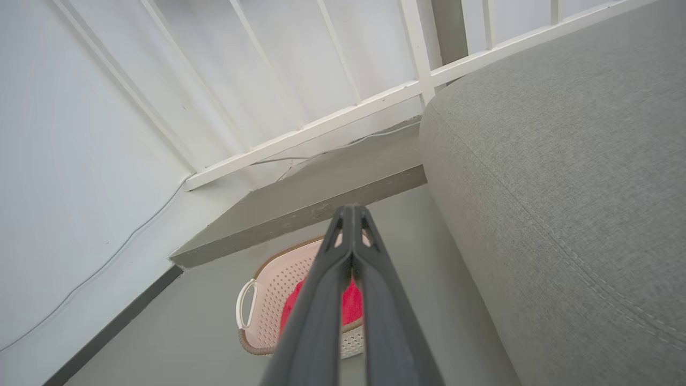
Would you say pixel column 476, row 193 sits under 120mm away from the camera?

Nope

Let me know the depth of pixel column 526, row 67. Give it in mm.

About 374mm

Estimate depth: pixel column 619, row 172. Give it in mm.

About 199mm

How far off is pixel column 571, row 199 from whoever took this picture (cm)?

About 21.1cm

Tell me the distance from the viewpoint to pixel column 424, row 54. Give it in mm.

About 727mm

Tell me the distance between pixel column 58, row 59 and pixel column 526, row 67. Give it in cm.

About 105.4cm

